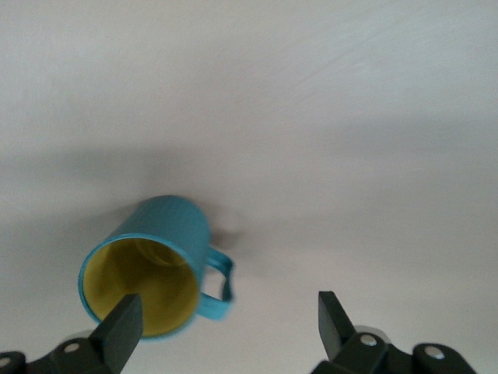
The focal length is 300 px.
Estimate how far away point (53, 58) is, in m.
0.252
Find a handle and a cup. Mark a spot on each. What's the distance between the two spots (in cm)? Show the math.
Handle: at (213, 308), depth ≈ 25.6 cm
Cup: at (156, 256), depth ≈ 29.0 cm
Offset in the image plane ≈ 6.9 cm
Depth offset = 29.0 - 25.6 = 3.4 cm
Distance = √(offset in the image plane² + depth offset²) = √(6.9² + 3.4²) = 7.7 cm
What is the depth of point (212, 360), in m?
0.339
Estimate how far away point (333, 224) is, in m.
0.300
